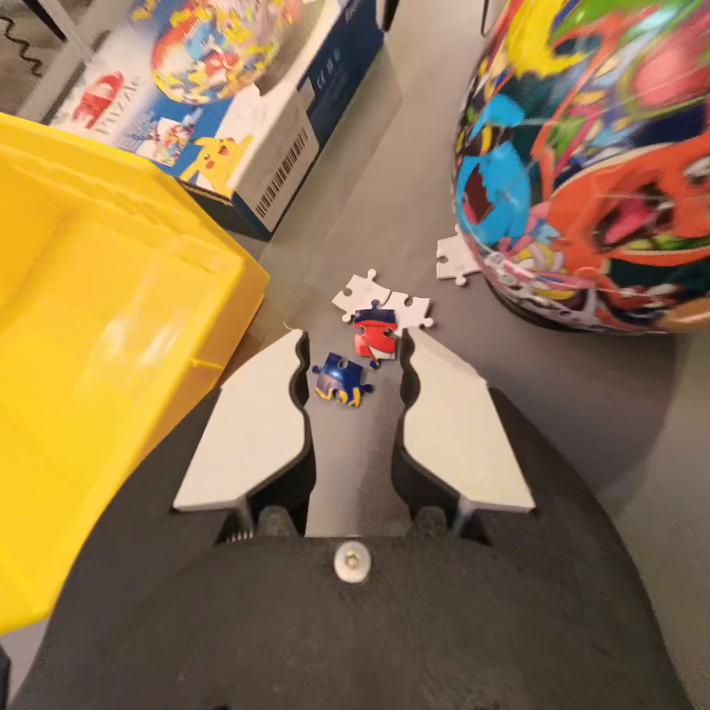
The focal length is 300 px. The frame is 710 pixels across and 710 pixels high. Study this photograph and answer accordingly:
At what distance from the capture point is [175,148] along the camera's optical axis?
197mm

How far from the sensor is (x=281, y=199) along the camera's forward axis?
21.5cm

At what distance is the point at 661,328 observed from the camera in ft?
0.299

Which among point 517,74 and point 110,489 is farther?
point 110,489

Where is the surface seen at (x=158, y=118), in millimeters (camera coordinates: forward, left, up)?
(207, 137, 164)

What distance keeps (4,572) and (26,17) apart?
4.112m

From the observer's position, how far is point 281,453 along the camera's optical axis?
0.234 ft

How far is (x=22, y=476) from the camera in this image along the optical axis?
201mm

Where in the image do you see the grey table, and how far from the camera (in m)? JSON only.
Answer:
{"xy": [538, 403], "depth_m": 0.152}

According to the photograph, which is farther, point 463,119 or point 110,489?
point 110,489

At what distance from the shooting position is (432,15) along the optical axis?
9.14 inches

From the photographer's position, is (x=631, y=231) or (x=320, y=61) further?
(x=320, y=61)

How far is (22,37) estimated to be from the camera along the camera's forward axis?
2.185 m

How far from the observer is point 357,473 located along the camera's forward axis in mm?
168

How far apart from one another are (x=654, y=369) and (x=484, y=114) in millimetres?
141

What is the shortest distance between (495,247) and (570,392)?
95mm

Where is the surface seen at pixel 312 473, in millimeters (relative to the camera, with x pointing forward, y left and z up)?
(77, 11, -31)
